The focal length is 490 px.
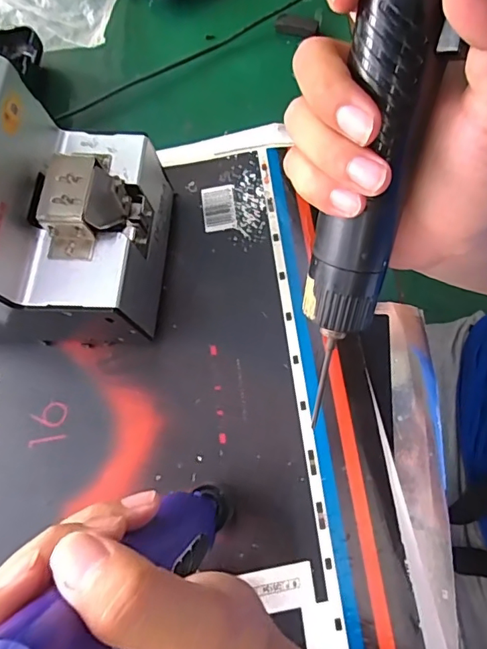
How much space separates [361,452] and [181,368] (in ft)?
0.460

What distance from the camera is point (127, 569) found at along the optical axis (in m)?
0.171

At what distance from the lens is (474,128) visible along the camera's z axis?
16.3cm

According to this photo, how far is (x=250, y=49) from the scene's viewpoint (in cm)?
43.0

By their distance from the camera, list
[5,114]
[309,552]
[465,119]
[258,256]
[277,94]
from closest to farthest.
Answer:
[465,119] < [5,114] < [309,552] < [258,256] < [277,94]

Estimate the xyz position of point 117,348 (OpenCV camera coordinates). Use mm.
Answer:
(-87, 15, 378)

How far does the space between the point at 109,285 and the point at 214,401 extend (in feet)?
0.361

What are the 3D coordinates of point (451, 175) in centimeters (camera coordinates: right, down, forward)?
(8.2, -5.9, 17.6)

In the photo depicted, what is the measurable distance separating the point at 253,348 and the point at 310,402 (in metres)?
0.057

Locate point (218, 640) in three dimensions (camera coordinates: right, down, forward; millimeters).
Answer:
(-6, 105, 179)

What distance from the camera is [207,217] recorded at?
397 millimetres

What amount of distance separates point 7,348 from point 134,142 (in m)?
0.175

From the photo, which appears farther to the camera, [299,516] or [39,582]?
[299,516]

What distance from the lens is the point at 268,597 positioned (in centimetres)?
32.2

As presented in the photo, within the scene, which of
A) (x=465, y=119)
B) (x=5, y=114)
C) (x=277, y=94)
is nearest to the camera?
(x=465, y=119)

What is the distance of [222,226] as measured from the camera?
0.393 metres

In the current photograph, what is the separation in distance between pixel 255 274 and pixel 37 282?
0.477 ft

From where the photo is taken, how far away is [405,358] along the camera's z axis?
1.139ft

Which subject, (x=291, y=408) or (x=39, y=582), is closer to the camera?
(x=39, y=582)

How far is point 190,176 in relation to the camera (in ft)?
1.339

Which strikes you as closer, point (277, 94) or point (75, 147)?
point (75, 147)

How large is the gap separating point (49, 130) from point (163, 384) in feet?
0.605

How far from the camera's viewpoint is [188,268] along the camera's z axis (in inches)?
15.27
